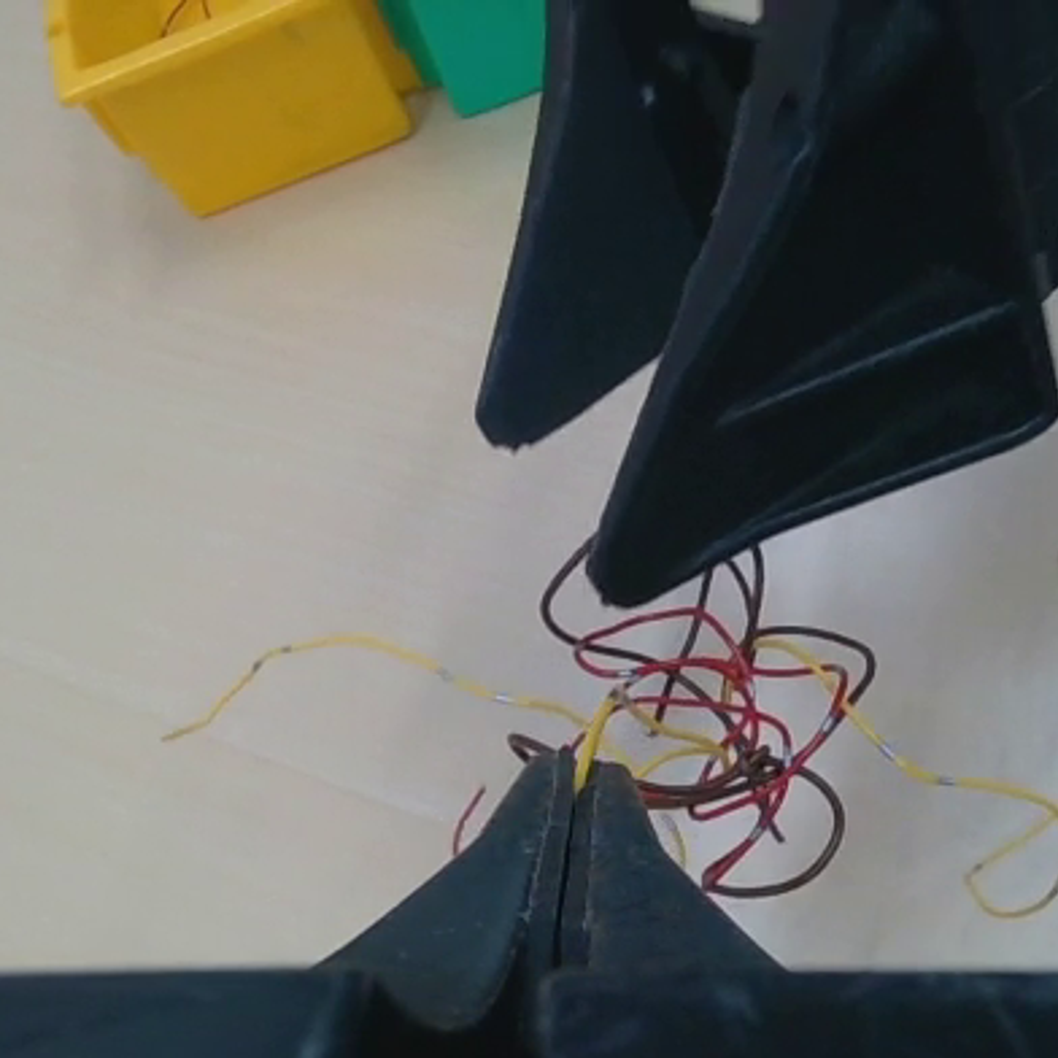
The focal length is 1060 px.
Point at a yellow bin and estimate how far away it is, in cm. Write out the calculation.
Position in the image: (241, 95)
Edges: (90, 107), (403, 107)
Span in pixels = 403 - 90 = 313 px
Real span ≈ 11.6 cm
Distance = focal length * real span / span in pixels = 1060 * 11.6 / 313 = 39.3 cm
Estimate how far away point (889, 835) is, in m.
0.323
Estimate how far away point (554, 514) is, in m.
0.377
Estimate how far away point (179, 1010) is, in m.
0.033
